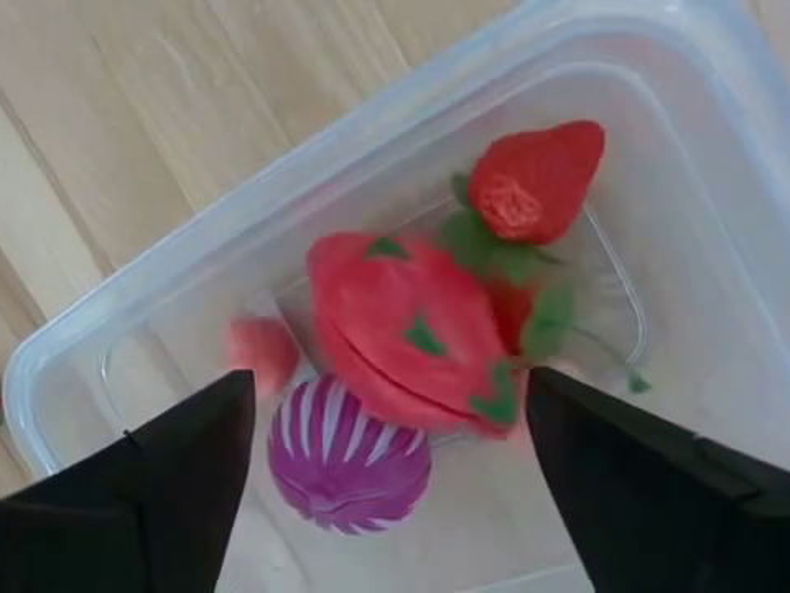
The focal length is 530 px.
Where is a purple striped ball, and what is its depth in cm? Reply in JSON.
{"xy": [348, 448], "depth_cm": 16.0}
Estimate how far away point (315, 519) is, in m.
0.168
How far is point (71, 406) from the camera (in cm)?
24.7
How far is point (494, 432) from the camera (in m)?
0.133
